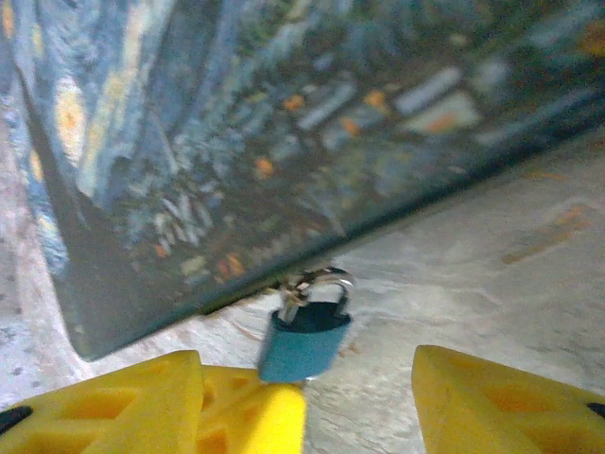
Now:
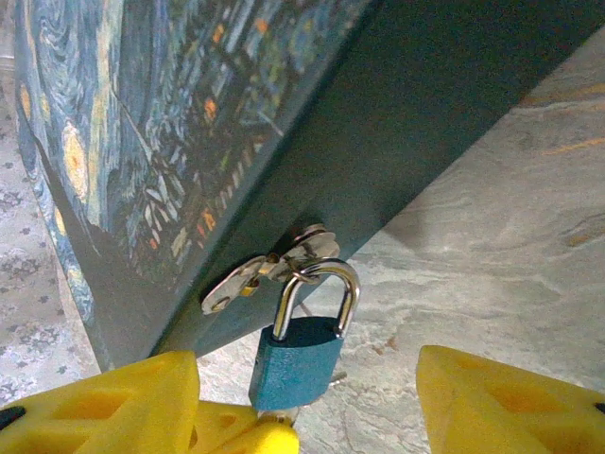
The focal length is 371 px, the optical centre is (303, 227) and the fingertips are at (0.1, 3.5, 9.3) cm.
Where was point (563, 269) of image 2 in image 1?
[501, 283]
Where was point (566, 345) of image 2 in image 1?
[502, 350]
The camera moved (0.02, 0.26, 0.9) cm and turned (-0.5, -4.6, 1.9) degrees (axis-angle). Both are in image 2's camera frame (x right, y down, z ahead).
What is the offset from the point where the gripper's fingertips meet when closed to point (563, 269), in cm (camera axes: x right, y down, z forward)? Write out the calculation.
In image 1: (501, 283)
Lens distortion: small, but there's too little parallax to triangulate reliably
Depth by eye ~ 9.0 cm
Right of the camera = (x - centre x) * depth / focal length = (563 - 303) * 9.0 / 371 = 6.3 cm
Down from the camera = (y - centre y) * depth / focal length = (269 - 227) * 9.0 / 371 = 1.0 cm
From the fingertips = (right, down, depth) - fingertips = (6.3, 1.0, 9.0) - (0.1, 3.5, 9.3) = (6.2, -2.5, -0.3) cm
Would closing now pinch that exact spot? no
